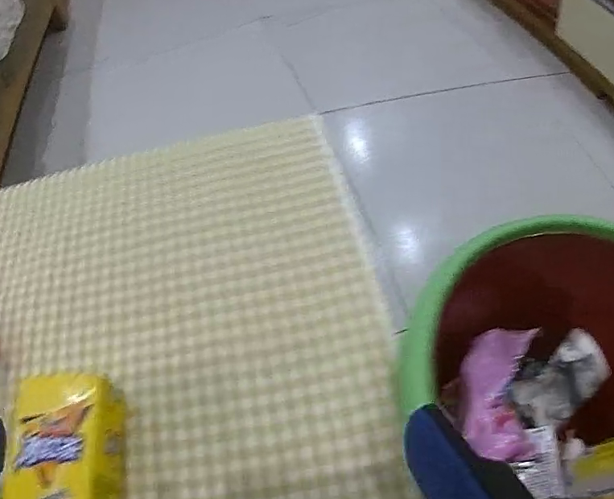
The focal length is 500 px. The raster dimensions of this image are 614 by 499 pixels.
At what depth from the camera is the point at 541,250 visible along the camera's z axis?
323mm

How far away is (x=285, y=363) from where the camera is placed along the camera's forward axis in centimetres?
29.1

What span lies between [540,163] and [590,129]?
0.236m

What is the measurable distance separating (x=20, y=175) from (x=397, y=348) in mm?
1198

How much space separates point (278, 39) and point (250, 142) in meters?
1.148

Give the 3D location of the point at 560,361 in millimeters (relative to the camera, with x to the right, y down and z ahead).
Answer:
(210, 86, 359)

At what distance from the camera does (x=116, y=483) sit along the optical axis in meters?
0.236

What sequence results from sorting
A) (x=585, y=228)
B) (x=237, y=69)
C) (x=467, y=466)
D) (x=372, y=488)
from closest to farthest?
1. (x=467, y=466)
2. (x=372, y=488)
3. (x=585, y=228)
4. (x=237, y=69)

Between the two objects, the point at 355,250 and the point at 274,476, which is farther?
the point at 355,250

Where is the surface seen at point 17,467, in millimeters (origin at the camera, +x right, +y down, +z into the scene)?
(-152, 119, 215)

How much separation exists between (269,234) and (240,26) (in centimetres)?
138.2

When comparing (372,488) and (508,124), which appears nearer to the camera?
(372,488)

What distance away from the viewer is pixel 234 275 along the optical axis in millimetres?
334

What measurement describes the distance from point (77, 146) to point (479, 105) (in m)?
1.040

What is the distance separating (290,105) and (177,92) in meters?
0.334

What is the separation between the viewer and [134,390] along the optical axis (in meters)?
0.284

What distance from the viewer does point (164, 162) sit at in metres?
0.413

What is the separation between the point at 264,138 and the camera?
421 mm

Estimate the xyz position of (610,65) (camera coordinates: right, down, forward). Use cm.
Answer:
(80.7, -46.7, 104.4)

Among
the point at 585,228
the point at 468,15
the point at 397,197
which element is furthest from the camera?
the point at 468,15

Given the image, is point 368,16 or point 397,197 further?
point 368,16

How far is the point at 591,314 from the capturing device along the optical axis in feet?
1.148

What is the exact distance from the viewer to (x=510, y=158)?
103.6 centimetres
